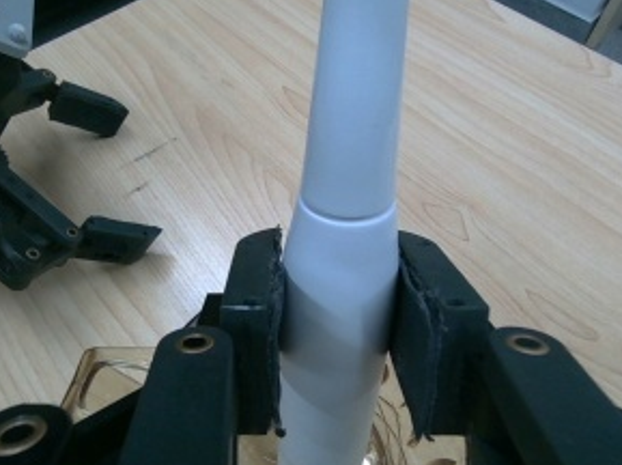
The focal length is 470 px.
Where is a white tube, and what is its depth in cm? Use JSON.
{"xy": [341, 242], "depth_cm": 8.2}
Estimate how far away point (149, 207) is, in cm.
26.5
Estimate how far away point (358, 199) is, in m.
0.079
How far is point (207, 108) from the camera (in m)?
0.305
